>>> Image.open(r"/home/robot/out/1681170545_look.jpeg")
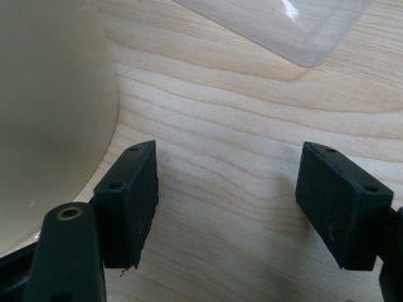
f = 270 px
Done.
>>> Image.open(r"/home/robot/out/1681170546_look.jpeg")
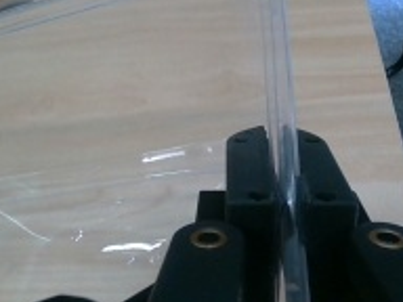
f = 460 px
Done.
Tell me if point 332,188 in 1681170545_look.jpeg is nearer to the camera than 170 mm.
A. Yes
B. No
A
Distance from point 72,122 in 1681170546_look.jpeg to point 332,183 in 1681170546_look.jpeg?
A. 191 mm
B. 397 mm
A
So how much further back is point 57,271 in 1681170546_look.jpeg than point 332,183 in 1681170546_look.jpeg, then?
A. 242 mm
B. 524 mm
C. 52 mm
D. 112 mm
D
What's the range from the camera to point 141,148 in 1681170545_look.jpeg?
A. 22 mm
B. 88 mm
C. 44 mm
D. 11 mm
B
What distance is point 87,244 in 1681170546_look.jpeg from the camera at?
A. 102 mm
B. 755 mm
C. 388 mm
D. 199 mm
D
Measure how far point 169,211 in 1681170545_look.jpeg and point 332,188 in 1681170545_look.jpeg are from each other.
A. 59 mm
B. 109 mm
A
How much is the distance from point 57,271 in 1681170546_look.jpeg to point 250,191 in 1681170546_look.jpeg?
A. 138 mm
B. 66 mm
A
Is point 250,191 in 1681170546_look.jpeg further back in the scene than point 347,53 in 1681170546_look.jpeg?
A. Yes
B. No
B
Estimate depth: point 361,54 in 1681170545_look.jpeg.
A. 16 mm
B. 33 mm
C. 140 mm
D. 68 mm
C
